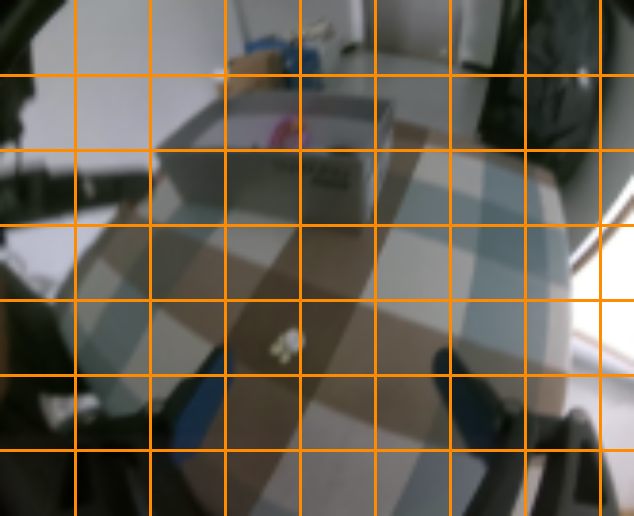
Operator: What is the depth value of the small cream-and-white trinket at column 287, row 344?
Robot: 13.7 cm.
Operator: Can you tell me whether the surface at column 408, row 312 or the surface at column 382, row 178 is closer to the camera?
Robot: The surface at column 408, row 312.
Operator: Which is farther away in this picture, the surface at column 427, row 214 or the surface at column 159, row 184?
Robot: The surface at column 159, row 184.
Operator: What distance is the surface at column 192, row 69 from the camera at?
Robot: 84.6 cm.
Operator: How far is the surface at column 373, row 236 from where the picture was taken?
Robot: 18.1 cm.
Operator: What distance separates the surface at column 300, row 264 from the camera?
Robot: 17.6 cm.
